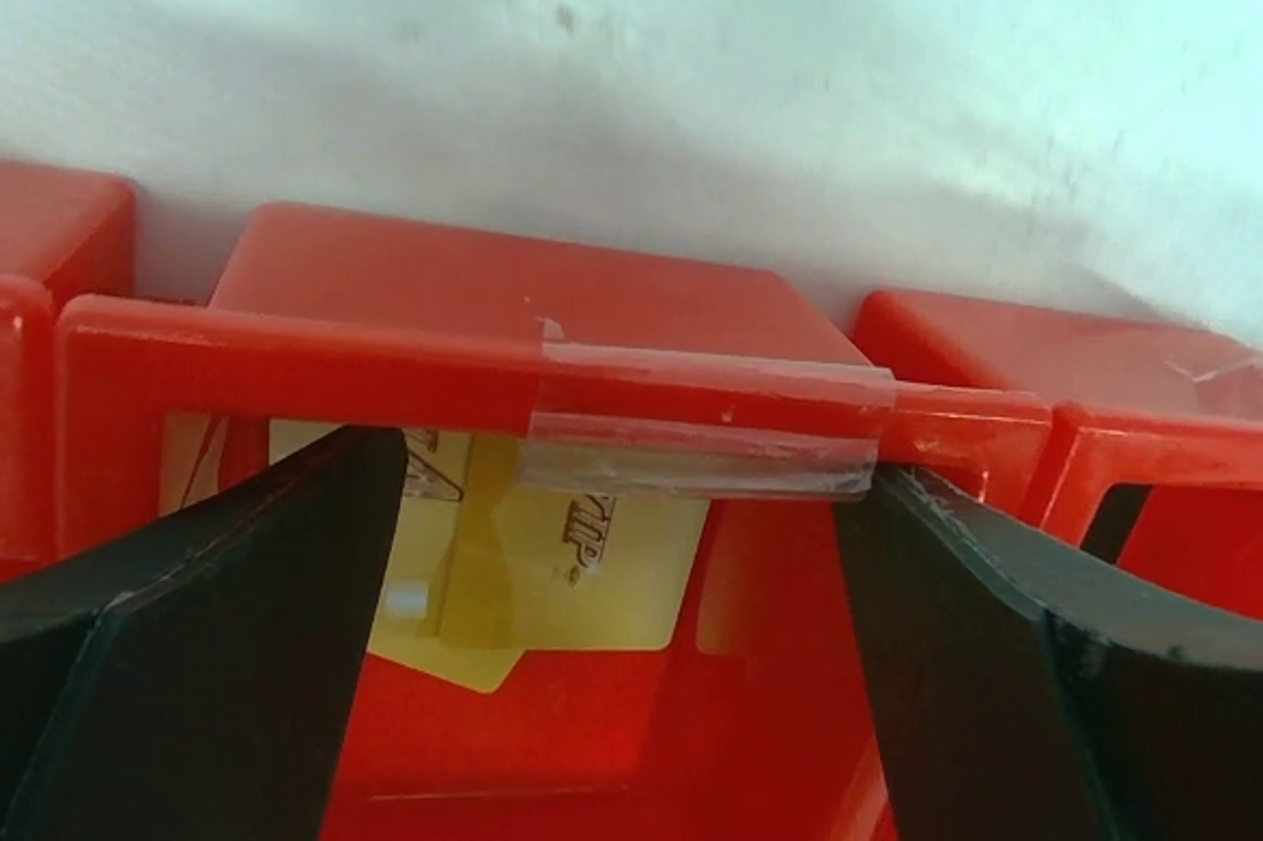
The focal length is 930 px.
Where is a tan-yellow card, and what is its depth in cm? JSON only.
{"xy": [569, 573], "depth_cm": 19.6}
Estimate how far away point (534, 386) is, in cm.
10.5
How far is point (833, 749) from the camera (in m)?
0.163
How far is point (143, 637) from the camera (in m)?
0.076
